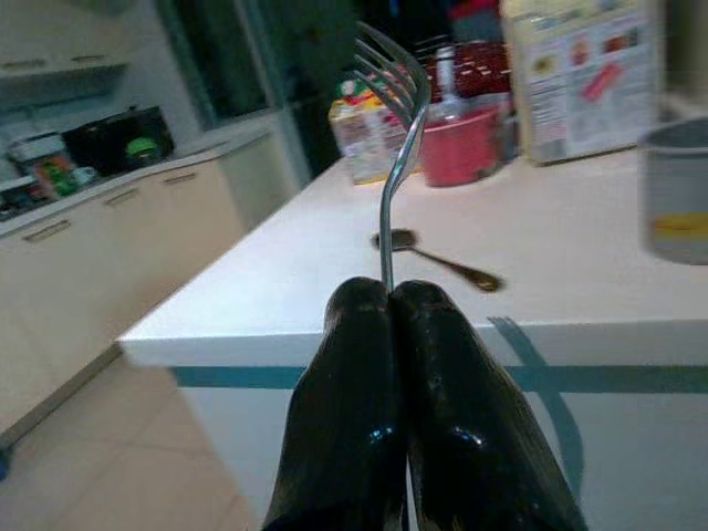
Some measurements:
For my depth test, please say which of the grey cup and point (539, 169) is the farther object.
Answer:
point (539, 169)
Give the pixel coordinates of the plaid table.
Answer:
plaid table not visible
